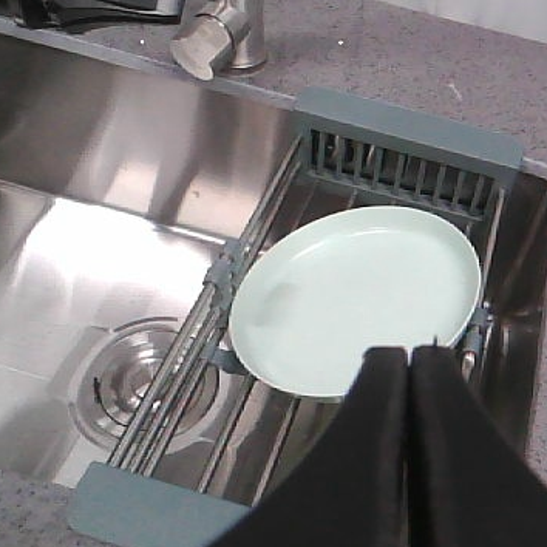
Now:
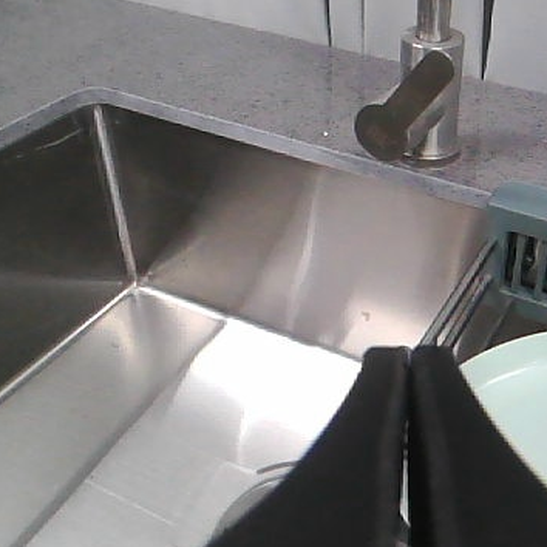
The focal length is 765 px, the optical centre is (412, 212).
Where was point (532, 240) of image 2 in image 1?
[331, 135]
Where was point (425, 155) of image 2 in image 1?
[237, 64]
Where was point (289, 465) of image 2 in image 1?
[143, 323]
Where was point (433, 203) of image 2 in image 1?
[247, 104]
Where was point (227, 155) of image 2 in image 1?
[49, 61]
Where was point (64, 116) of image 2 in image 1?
out of view
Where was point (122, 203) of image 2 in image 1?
out of view
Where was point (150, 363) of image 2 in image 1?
out of view
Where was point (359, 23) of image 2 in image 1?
out of view
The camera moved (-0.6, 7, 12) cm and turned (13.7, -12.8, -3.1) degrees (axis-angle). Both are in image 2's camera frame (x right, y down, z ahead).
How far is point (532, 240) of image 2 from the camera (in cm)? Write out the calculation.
Same point in image 1: (331, 135)
Lens distortion: small
With the camera's turn undone = (331, 135) rotated by (-13.7, 12.8, 3.1) degrees = (503, 320)
Disparity in y = 320 - 240 = 80 px
Pixels from centre = 320 - 212 = 108 px
Depth = (focal length * move down - pixels from centre * move ahead) / disparity = (765 * 7 - 108 * 12) / 80 = (5355 - 1296) / 80 = 4059 / 80 = 50.7 cm
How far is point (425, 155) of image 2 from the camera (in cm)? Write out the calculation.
Same point in image 1: (237, 64)
Lens distortion: small
With the camera's turn undone = (237, 64) rotated by (-13.7, 12.8, 3.1) degrees = (416, 246)
Disparity in y = 246 - 155 = 91 px
Pixels from centre = 246 - 212 = 34 px
Depth = (focal length * move down - pixels from centre * move ahead) / disparity = (765 * 7 - 34 * 12) / 91 = (5355 - 408) / 91 = 4947 / 91 = 54.4 cm
